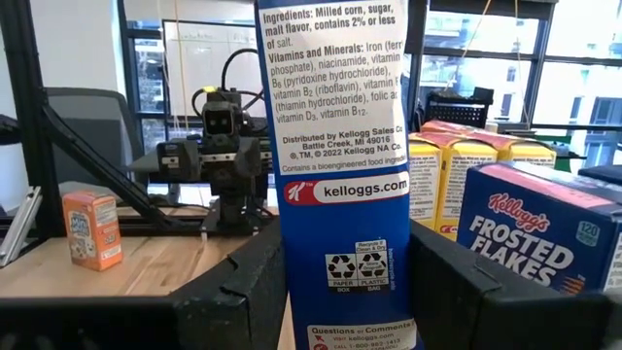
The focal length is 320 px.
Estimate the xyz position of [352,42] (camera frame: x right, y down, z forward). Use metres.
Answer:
(0.008, -0.033, 0.078)

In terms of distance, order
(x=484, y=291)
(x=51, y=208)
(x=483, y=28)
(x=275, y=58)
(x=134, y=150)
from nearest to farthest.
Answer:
(x=484, y=291)
(x=275, y=58)
(x=51, y=208)
(x=134, y=150)
(x=483, y=28)

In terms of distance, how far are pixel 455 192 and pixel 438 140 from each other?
42mm

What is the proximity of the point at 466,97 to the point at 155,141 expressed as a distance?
3090 mm

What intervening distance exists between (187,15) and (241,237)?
3126 millimetres

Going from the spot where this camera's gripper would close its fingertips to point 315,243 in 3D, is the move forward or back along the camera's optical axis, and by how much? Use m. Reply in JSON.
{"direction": "back", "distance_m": 0.023}

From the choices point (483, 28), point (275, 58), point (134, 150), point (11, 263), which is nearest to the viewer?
point (275, 58)

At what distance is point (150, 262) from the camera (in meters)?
0.566

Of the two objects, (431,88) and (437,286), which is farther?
(431,88)

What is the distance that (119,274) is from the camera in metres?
0.522

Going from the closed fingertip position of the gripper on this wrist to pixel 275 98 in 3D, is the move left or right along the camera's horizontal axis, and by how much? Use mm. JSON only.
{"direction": "left", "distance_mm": 21}

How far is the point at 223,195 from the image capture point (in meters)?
0.669

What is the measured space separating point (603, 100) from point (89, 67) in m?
5.693

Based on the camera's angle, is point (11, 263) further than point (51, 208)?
No

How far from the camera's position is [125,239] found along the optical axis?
644mm

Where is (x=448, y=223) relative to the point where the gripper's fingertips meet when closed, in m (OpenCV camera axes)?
(0.092, 0.019, 0.137)

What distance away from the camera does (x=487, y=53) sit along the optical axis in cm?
358.7

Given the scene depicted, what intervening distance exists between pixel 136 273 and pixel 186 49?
2996mm

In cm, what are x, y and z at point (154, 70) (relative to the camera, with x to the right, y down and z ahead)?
(-175.9, -112.5, 336.0)

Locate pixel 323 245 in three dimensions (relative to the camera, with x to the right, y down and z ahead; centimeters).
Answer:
(0.1, 1.9, 8.6)

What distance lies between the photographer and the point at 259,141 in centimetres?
49.5

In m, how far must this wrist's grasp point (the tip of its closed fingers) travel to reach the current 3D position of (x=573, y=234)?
0.081

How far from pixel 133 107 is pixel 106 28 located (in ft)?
2.603

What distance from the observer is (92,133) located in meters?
1.400

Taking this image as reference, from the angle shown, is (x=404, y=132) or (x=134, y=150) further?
(x=134, y=150)

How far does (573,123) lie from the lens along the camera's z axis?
384.9cm

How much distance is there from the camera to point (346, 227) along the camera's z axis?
84 millimetres
